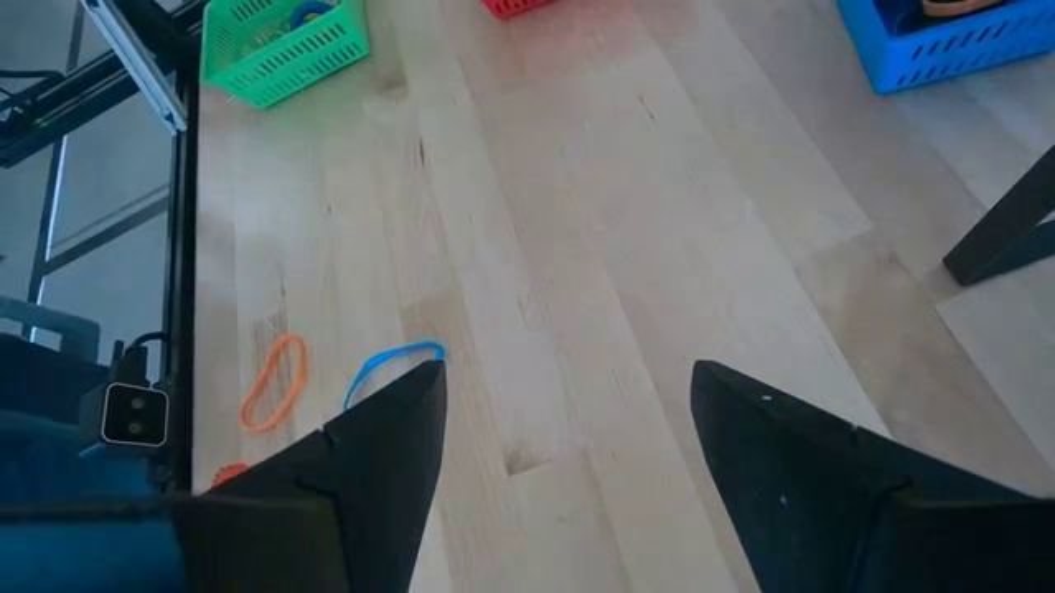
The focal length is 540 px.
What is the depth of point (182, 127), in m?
0.545
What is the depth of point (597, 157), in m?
0.361
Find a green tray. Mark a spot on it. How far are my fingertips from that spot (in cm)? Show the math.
Where the fingertips would meet: pixel (577, 383), depth ≈ 10.9 cm
Green tray: pixel (266, 60), depth ≈ 45.9 cm
Ahead = object depth − fingertip depth = 45.9 − 10.9 = 35.0 cm
Right of the fingertips ≈ -23.5 cm
Down from the fingertips ≈ -22.0 cm
Straight-line distance = √(ahead² + right² + down²) = √(35.0² + (-23.5)² + (-22.0)²) = 47.6 cm
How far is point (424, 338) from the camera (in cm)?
35.5
